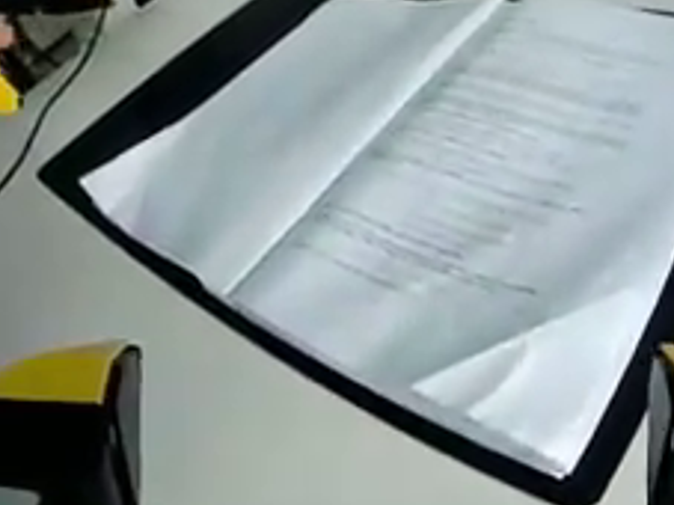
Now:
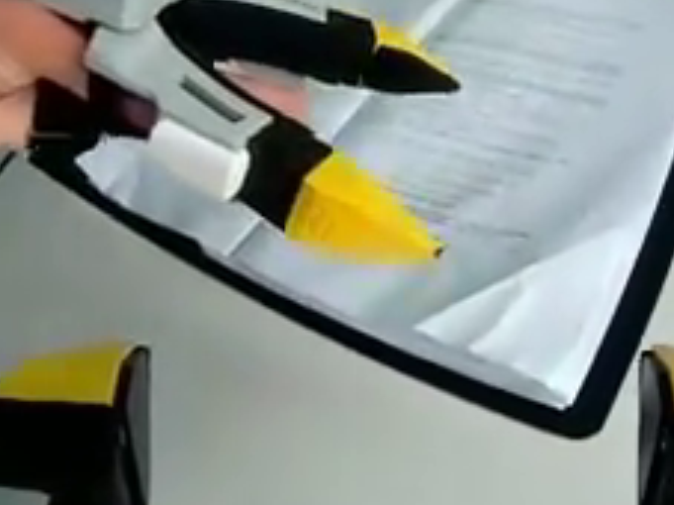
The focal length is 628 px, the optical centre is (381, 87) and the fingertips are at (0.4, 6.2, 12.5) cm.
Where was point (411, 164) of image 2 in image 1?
[418, 207]
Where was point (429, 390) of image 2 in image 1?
[427, 450]
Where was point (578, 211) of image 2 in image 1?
[590, 267]
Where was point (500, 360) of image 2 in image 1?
[499, 427]
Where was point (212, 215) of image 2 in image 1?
[214, 248]
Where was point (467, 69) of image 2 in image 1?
[482, 105]
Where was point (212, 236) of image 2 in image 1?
[213, 271]
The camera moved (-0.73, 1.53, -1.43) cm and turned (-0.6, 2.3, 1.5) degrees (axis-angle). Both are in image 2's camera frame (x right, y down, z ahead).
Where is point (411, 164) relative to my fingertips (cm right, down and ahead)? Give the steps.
Match in image 1: (418, 207)
Lens distortion: small
Corrected for the turn = (418, 207) rotated by (0.6, -2.3, -1.5) degrees = (396, 199)
Shift in y = 199 − 164 = 35 px
Pixels from centre = 199 − 87 = 112 px
Depth = (focal length × move down − pixels from centre × move ahead) ÷ shift = (628 × 1.53 − 112 × (-1.43)) ÷ 35 = (960.84 − (-160.16)) ÷ 35 = 1121 ÷ 35 = 32.0 cm
Right of the camera = (x − centre x) × depth ÷ focal length = (411 − 381) × 32.0 ÷ 628 = 1.5 cm
Down from the camera = (y − centre y) × depth ÷ focal length = (164 − 87) × 32.0 ÷ 628 = 3.9 cm
From the fingertips = (right, down, depth) − fingertips = (1.5, 3.9, 32.0) − (0.4, 6.2, 12.5) = (1.1, -2.3, 19.5) cm
Between the fingers? no
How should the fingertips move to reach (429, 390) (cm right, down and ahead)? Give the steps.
Match in image 1: (427, 450)
Lens distortion: too large to triangulate
Estimated depth ≈ 22.8 cm
Right of the camera ≈ 1.9 cm
Down from the camera ≈ 12.0 cm
From the fingertips = (right, down, depth) − fingertips = (1.9, 12.0, 22.8) − (0.4, 6.2, 12.5) = (1.5, 5.8, 10.3) cm
Between the fingers? no
